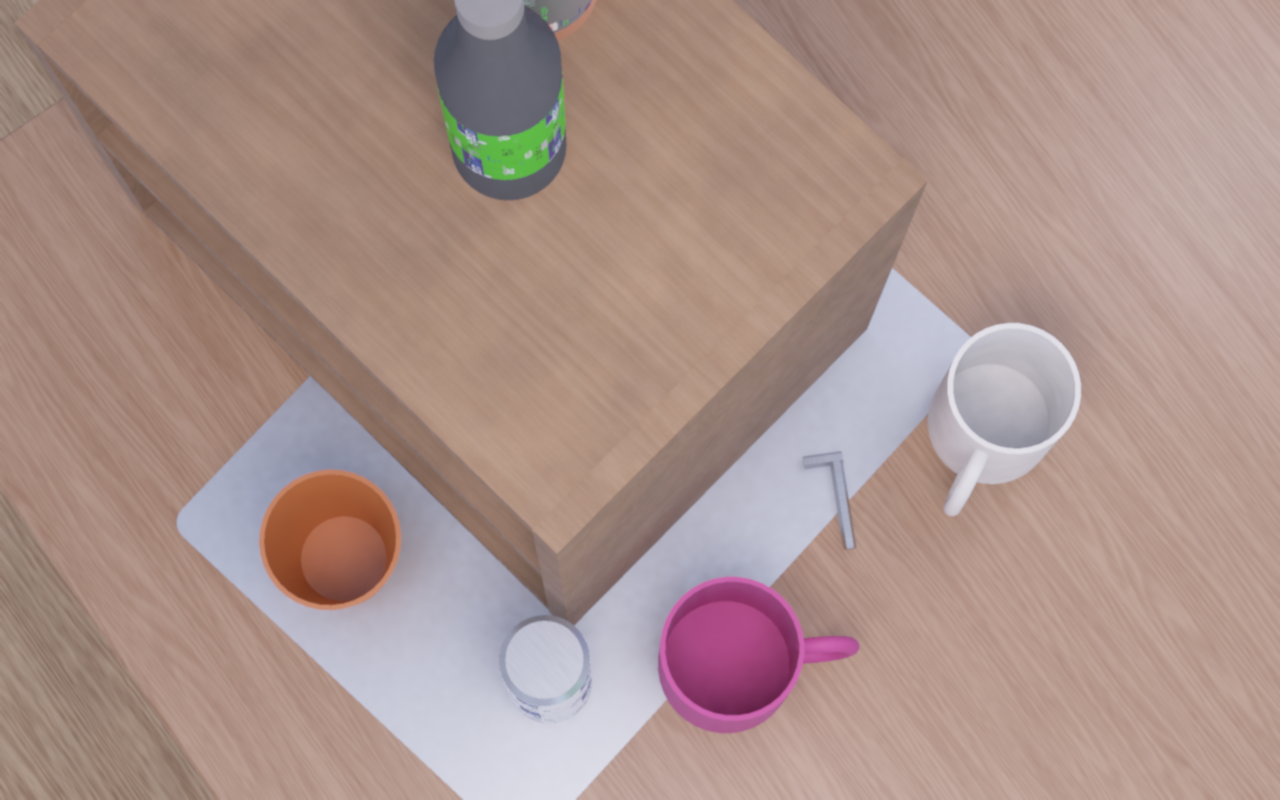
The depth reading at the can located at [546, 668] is 160 cm.
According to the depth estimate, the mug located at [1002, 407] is 176 cm from the camera.
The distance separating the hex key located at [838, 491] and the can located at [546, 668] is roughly 25 cm.
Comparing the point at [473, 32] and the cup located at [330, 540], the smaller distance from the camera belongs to the point at [473, 32].
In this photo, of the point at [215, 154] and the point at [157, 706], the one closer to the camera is the point at [215, 154].
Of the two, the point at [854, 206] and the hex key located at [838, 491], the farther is the hex key located at [838, 491].
